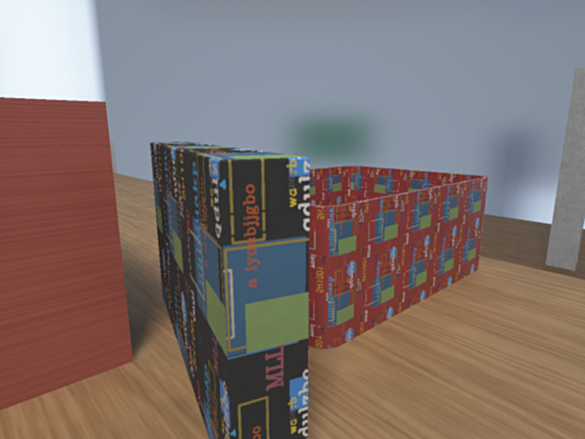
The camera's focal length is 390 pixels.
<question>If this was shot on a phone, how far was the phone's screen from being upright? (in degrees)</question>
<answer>13</answer>
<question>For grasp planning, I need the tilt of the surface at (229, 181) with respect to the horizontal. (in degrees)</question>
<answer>90</answer>
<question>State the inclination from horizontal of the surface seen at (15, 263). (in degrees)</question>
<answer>90</answer>
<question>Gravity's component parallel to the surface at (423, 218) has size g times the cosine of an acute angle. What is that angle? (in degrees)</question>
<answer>0</answer>
